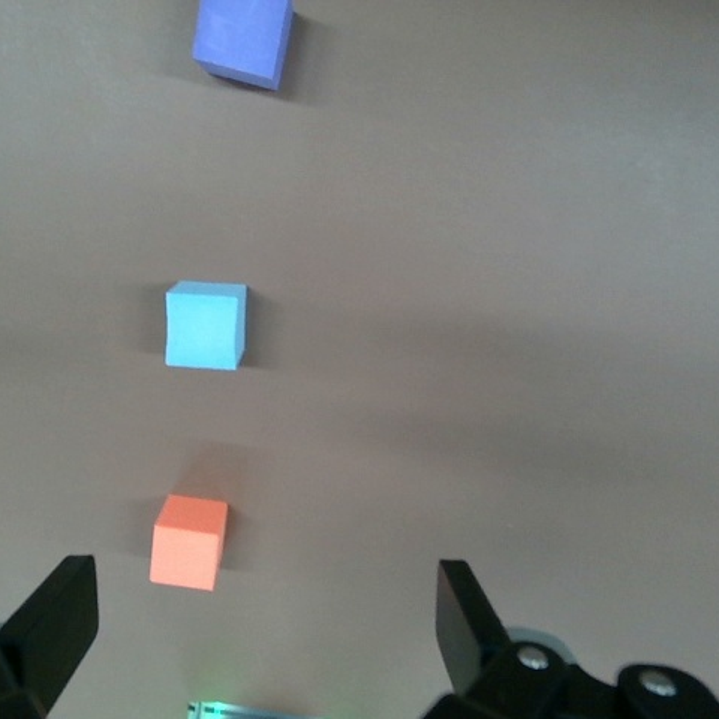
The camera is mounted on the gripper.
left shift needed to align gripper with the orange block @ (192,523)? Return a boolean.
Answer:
true
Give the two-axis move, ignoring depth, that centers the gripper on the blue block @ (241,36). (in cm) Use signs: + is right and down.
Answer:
[-3.6, -26.2]
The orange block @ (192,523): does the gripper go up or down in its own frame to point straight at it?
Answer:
down
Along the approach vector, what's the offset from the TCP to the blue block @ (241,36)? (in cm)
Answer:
28.0
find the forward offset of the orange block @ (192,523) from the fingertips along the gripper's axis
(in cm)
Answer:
37.6
